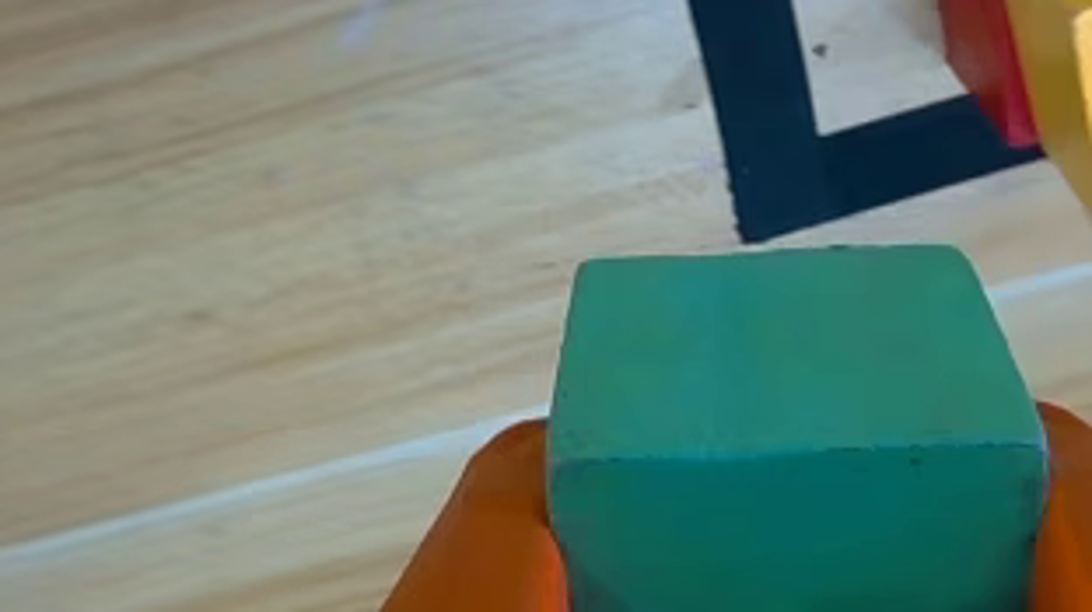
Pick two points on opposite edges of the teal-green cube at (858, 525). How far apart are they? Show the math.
Real size ≈ 4.2 cm
Opposite edges: (559, 539), (1038, 517)
Size in the image = √((1038 - 559)² + (539 - 517)²) = 480 px
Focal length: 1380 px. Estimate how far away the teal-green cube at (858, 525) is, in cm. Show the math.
Depth = focal length · real size / size in the image = 1380 · 4.2 / 480 = 12.1 cm
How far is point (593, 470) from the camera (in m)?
0.117
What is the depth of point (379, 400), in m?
0.305
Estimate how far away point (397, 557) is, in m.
0.330
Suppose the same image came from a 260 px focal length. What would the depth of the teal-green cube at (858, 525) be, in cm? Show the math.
Depth = focal length · real size / size in the image = 260 · 4.2 / 480 = 2.3 cm
